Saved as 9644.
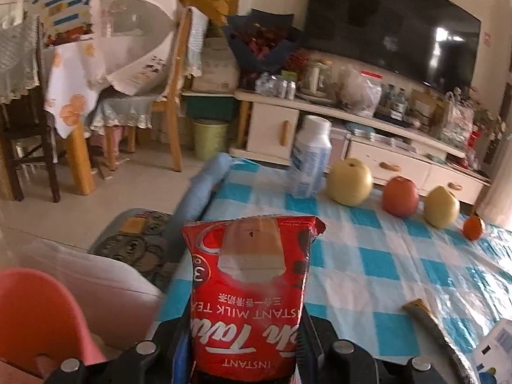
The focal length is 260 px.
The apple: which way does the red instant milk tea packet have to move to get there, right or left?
Right

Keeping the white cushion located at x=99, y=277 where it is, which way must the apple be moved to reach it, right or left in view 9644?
Left

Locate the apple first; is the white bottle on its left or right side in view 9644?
Left

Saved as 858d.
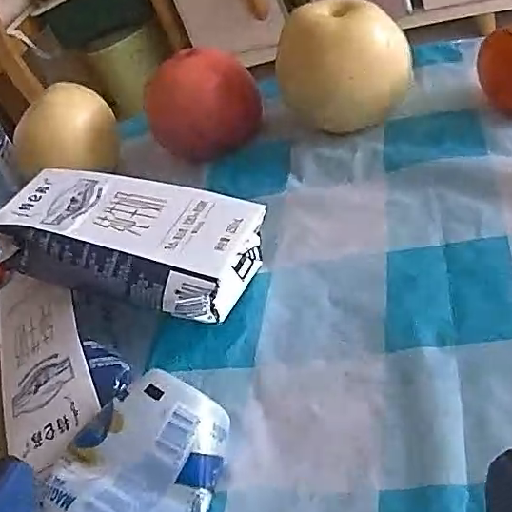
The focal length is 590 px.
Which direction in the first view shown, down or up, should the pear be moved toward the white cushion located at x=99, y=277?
Down

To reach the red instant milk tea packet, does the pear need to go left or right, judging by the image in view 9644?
Left

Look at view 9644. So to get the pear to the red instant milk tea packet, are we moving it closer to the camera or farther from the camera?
Closer

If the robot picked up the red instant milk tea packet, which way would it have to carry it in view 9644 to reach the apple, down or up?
Up

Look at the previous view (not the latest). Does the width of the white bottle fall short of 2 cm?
No

